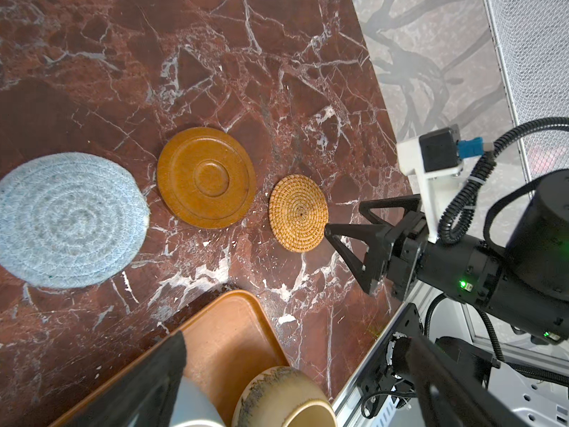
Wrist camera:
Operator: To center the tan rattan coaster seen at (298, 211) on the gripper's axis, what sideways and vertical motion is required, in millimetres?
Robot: To center the tan rattan coaster seen at (298, 211) on the tool axis, the gripper moves 7 millimetres right and 67 millimetres down.
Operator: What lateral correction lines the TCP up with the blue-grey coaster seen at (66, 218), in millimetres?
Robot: For the blue-grey coaster seen at (66, 218): 193 millimetres left.
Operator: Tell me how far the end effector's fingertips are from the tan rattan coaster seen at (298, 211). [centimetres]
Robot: Around 26.0 centimetres, I'd say.
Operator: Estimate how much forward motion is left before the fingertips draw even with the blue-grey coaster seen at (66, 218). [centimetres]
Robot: Approx. 12.0 centimetres.
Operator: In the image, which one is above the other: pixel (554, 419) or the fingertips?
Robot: The fingertips appear above pixel (554, 419) in the image.
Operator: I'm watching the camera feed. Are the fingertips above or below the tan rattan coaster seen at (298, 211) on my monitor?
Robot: In the picture, the fingertips are below the tan rattan coaster seen at (298, 211).
